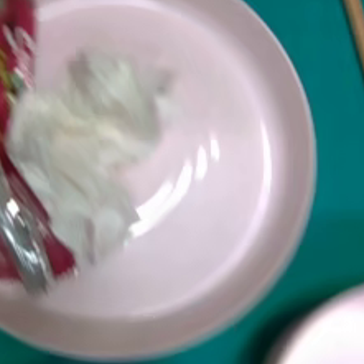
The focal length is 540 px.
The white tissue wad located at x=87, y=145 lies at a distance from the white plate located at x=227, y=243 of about 8.1 cm.
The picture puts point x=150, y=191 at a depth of 25.9 cm.
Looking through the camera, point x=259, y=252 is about 25.3 cm away.
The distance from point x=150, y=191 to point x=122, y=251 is 3.2 cm.
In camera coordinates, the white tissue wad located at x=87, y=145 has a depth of 25.4 cm.
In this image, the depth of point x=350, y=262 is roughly 27.3 cm.
